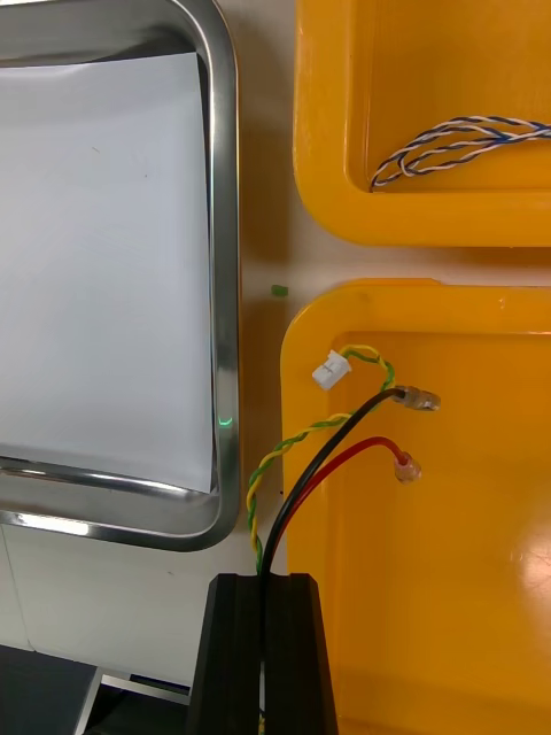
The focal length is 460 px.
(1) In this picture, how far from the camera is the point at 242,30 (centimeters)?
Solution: 18.8 cm
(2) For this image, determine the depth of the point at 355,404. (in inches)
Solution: 8.8 in
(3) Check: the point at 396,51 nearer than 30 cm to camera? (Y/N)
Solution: Y
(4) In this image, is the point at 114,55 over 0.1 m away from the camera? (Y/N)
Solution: Y
